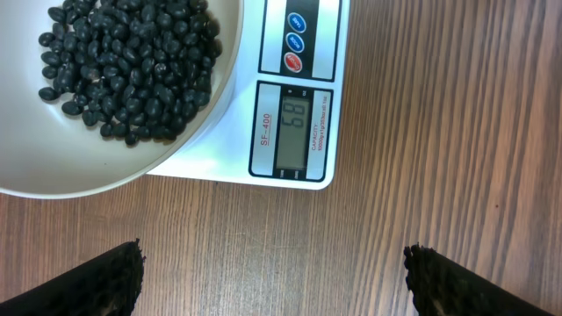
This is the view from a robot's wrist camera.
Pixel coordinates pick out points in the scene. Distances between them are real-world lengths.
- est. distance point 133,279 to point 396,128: 7.7 inches.
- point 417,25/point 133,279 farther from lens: Point 417,25.
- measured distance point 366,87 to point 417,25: 2.4 inches.
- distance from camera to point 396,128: 8.6 inches.
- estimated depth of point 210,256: 8.8 inches.
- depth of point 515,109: 8.5 inches.
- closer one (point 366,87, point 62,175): Point 62,175.
